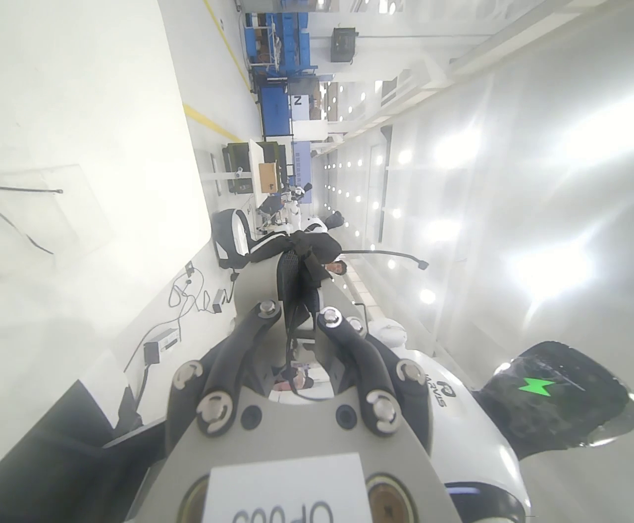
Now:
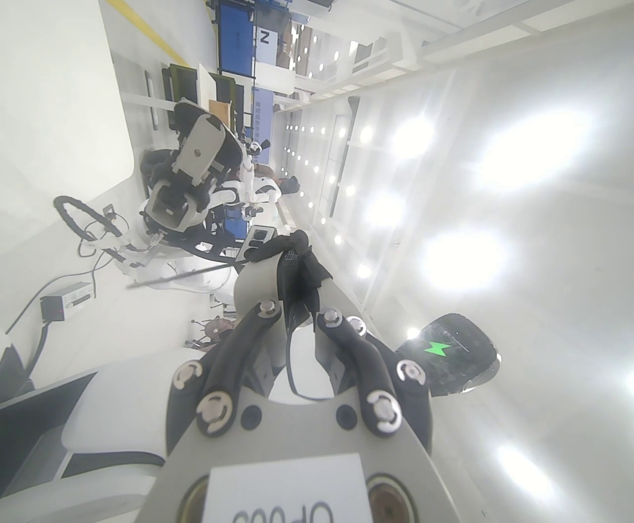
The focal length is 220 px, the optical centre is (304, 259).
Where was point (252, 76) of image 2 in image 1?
[291, 134]
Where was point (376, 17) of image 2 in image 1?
[396, 54]
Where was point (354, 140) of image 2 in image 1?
[393, 164]
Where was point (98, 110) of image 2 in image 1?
[188, 198]
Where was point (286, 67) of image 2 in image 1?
[318, 118]
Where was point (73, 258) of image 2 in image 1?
[165, 309]
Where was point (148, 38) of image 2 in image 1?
[211, 129]
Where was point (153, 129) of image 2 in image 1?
[218, 195]
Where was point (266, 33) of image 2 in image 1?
[299, 97]
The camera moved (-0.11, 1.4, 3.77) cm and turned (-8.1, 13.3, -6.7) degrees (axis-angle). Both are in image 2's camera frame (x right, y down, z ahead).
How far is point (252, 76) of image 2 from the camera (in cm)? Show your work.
Match in image 1: (291, 134)
Lens distortion: small
Without the rotation = (291, 134) rotated by (8.1, -13.3, 6.7) degrees = (253, 79)
Parallax in y = 79 - 76 = 3 px, too small to triangulate
Estimated depth ≈ 541.1 cm
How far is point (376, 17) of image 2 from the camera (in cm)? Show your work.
Match in image 1: (396, 54)
Lens distortion: small
Without the rotation = (396, 54) rotated by (8.1, -13.3, 6.7) degrees = (375, 20)
Parallax in y = 20 - 17 = 3 px, too small to triangulate
Estimated depth ≈ 415.6 cm
